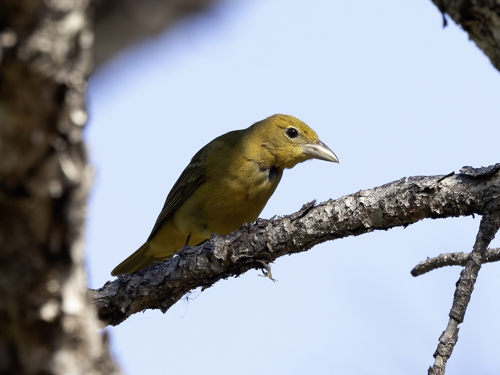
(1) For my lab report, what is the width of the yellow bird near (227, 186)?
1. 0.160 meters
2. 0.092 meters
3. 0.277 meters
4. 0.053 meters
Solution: 4
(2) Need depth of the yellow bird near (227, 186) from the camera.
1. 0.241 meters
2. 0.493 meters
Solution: 2
